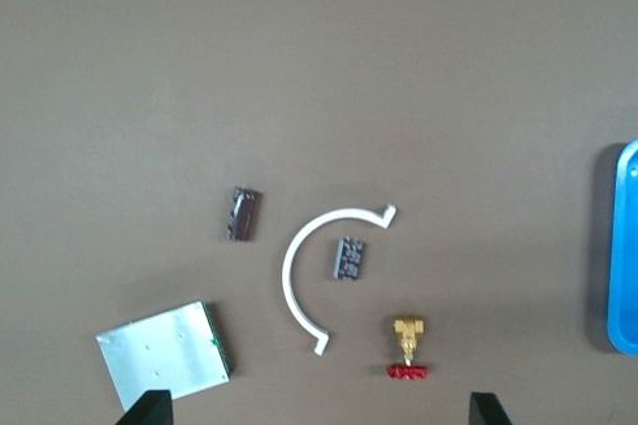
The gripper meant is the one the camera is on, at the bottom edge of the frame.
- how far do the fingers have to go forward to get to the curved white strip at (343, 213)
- 436 mm
